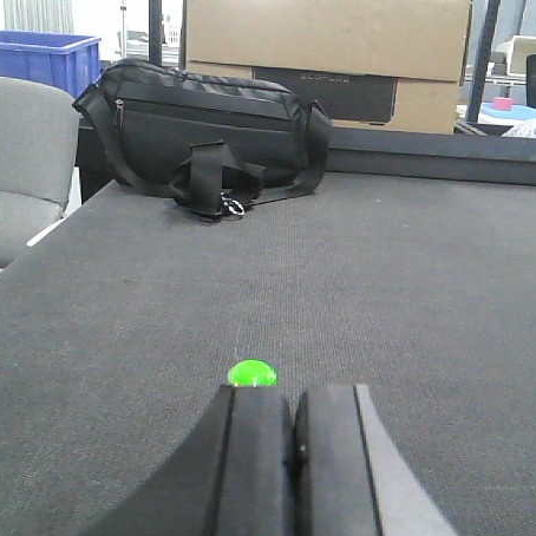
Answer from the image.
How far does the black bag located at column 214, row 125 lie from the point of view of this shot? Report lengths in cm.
82.8
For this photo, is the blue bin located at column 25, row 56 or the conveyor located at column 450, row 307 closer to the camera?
conveyor
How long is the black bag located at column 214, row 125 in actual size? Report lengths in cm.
34.7
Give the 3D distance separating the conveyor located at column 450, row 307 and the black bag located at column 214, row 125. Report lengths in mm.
455
